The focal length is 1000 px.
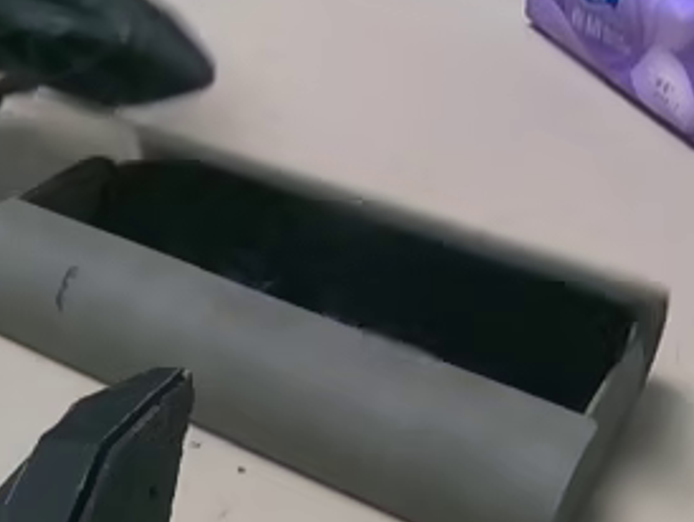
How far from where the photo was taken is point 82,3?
228mm

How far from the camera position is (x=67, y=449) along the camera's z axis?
9.9cm

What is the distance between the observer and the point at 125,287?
218 millimetres

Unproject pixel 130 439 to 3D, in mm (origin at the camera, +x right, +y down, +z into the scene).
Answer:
(-22, 18, 103)

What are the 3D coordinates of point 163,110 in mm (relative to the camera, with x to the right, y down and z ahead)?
(-62, -51, 345)

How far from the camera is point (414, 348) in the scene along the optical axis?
199 mm

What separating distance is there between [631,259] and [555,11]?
0.148 meters

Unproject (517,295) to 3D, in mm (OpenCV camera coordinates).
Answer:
(37, 7, 215)

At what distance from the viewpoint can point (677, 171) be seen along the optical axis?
32.3 cm

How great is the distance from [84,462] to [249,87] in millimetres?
279

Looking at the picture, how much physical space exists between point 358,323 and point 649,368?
6.6 centimetres

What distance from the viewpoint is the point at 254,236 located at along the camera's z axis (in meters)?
0.233

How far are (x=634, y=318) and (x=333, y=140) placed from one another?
148 millimetres

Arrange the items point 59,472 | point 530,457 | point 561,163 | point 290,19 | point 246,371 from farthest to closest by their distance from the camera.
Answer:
point 290,19, point 561,163, point 246,371, point 530,457, point 59,472

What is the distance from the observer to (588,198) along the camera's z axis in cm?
30.6

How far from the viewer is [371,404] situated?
192 mm

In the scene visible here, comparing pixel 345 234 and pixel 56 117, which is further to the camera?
pixel 56 117

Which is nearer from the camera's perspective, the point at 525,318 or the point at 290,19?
the point at 525,318

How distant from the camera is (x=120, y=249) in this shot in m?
0.224

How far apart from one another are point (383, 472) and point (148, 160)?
0.363 ft

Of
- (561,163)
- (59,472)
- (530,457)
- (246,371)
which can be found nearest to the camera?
(59,472)

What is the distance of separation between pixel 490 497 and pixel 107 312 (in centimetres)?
9.4

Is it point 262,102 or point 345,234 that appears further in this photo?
point 262,102
